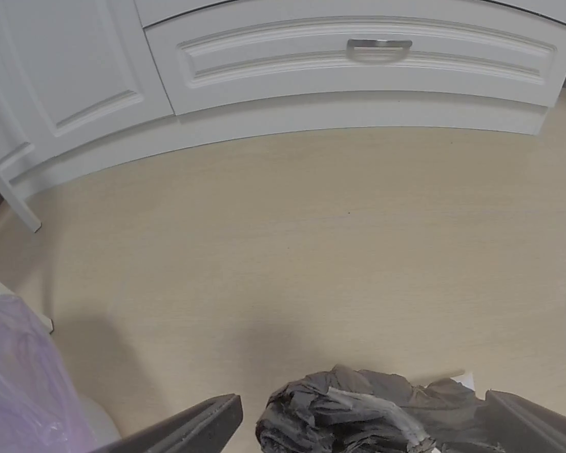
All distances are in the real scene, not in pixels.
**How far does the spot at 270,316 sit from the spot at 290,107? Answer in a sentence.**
The straight-line distance between the spot at 290,107 and the spot at 270,316 is 40.3 centimetres.

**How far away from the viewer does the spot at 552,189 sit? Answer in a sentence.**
The camera's distance to the spot at 552,189 comes out to 31.1 centimetres.

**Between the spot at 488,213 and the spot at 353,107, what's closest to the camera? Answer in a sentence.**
Of the spot at 488,213 and the spot at 353,107, the one in front from the camera's view is the spot at 488,213.

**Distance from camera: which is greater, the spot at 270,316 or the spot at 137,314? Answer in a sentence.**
In this photo, of the spot at 270,316 and the spot at 137,314, the more distant one is the spot at 137,314.

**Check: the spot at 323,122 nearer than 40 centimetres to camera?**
No

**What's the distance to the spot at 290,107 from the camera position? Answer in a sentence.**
In camera coordinates, the spot at 290,107 has a depth of 51.4 centimetres.

